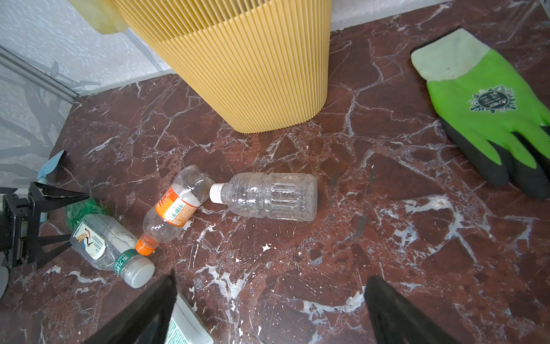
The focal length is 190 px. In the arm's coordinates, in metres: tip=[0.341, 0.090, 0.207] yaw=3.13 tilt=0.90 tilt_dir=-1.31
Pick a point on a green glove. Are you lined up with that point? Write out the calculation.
Green glove: at (495, 118)
Going straight down, the gripper lands at: (312, 267)
Error right in the picture ≈ 0.240 m
Error up in the picture ≈ 0.157 m
Picture right, in the arm's axes = (cos(yaw), sin(yaw)) = (cos(3.13), sin(3.13)) = (-1.000, 0.012)
Picture up, in the arm's axes = (-sin(yaw), cos(yaw)) = (-0.012, -1.000)
Move = error right * picture right + error up * picture up = 0.240 * (-1.000, 0.012) + 0.157 * (-0.012, -1.000) = (-0.242, -0.154) m
Target = tip + move = (0.341, 0.090) + (-0.242, -0.154) = (0.099, -0.064) m
Distance to move = sqrt((-0.242)^2 + (-0.154)^2) = 0.287 m
Lined up (within 0.02 m)? 0.287 >= 0.02, so no
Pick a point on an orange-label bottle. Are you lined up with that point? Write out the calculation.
Orange-label bottle: at (172, 208)
Going straight down, the gripper lands at: (312, 267)
Error right in the picture ≈ -0.204 m
Error up in the picture ≈ 0.082 m
Picture right, in the arm's axes = (cos(yaw), sin(yaw)) = (cos(3.13), sin(3.13)) = (-1.000, 0.012)
Picture up, in the arm's axes = (-sin(yaw), cos(yaw)) = (-0.012, -1.000)
Move = error right * picture right + error up * picture up = -0.204 * (-1.000, 0.012) + 0.082 * (-0.012, -1.000) = (0.203, -0.084) m
Target = tip + move = (0.341, 0.090) + (0.203, -0.084) = (0.544, 0.006) m
Distance to move = sqrt(0.203^2 + (-0.084)^2) = 0.220 m
Lined up (within 0.02 m)? 0.220 >= 0.02, so no
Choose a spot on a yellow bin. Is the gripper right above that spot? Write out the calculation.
Yellow bin: at (247, 50)
Going straight down, the gripper lands at: (312, 267)
Error right in the picture ≈ -0.027 m
Error up in the picture ≈ 0.197 m
Picture right, in the arm's axes = (cos(yaw), sin(yaw)) = (cos(3.13), sin(3.13)) = (-1.000, 0.012)
Picture up, in the arm's axes = (-sin(yaw), cos(yaw)) = (-0.012, -1.000)
Move = error right * picture right + error up * picture up = -0.027 * (-1.000, 0.012) + 0.197 * (-0.012, -1.000) = (0.025, -0.197) m
Target = tip + move = (0.341, 0.090) + (0.025, -0.197) = (0.366, -0.107) m
Distance to move = sqrt(0.025^2 + (-0.197)^2) = 0.199 m
Lined up (within 0.02 m)? 0.199 >= 0.02, so no
